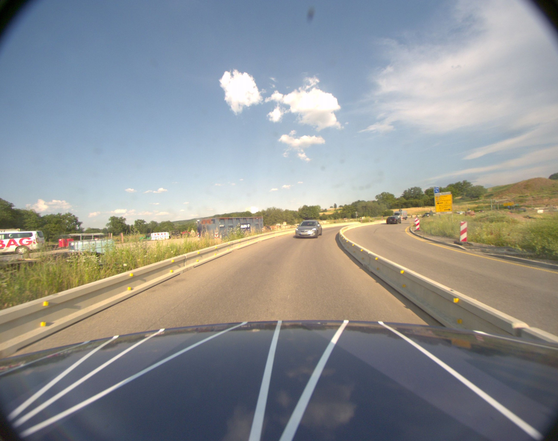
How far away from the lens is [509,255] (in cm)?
831

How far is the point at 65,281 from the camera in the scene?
155 inches

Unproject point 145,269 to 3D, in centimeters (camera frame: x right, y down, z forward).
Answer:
(-352, 123, 512)

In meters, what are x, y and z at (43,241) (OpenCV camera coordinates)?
(-22.03, 1.75, 18.24)

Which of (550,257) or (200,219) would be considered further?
(200,219)

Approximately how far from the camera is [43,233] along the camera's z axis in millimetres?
18556

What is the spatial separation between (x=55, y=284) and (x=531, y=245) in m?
13.2

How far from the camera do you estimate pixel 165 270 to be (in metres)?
5.05

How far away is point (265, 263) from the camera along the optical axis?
24.5 feet

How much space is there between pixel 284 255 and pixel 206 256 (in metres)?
3.27

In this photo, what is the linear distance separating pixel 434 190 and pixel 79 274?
129ft

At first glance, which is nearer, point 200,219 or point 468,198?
point 468,198

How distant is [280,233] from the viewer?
1877 cm

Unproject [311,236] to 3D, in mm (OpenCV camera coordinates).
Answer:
(2582, 1119, 16124)

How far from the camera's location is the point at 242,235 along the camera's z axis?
11965 millimetres

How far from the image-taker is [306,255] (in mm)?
9018

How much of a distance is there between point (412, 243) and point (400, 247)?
251 cm

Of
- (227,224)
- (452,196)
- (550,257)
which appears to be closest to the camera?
(550,257)

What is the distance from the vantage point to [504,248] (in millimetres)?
9891

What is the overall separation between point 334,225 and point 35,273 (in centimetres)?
3484

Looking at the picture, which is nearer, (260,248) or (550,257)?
(550,257)

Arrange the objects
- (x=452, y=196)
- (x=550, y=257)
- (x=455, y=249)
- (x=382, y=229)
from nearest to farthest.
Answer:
1. (x=550, y=257)
2. (x=455, y=249)
3. (x=382, y=229)
4. (x=452, y=196)

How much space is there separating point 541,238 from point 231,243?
11817 mm
